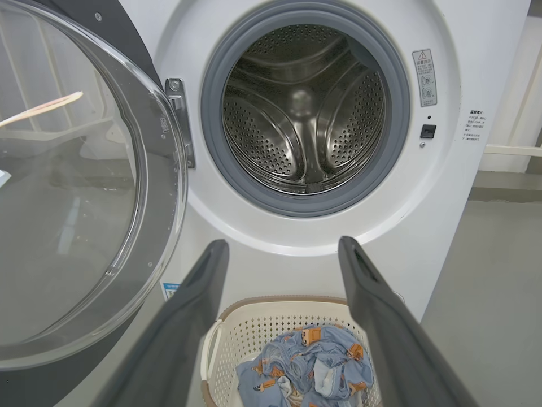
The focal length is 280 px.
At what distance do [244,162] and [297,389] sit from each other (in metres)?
0.397

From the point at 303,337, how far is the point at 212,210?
29.9 cm

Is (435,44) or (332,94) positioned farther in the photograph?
(332,94)

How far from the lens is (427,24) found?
1.147 ft

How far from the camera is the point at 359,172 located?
47.5cm

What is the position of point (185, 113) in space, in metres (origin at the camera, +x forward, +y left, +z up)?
(0.421, 0.127, 0.134)

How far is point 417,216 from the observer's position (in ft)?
1.550

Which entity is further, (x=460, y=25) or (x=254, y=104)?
(x=254, y=104)

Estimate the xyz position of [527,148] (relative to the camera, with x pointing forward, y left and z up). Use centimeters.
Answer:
(118.9, -119.6, 25.7)

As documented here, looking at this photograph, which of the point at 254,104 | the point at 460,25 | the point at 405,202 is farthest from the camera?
the point at 254,104

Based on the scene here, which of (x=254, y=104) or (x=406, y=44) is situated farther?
(x=254, y=104)

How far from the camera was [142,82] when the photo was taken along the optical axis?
0.265m

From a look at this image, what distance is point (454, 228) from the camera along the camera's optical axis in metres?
0.476

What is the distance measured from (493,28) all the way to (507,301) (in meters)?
0.685

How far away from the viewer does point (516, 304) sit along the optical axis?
26.31 inches

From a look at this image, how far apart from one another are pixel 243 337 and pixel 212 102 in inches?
17.17

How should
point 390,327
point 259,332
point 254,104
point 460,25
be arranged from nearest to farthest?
1. point 390,327
2. point 460,25
3. point 259,332
4. point 254,104

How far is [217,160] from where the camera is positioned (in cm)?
46.2

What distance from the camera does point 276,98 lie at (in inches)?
26.80

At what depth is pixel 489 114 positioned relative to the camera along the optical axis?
384 mm

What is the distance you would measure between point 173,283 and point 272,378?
0.868 ft

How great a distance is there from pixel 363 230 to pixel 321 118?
319 mm

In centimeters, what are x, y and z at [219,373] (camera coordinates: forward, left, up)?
(47.0, 8.4, -28.2)
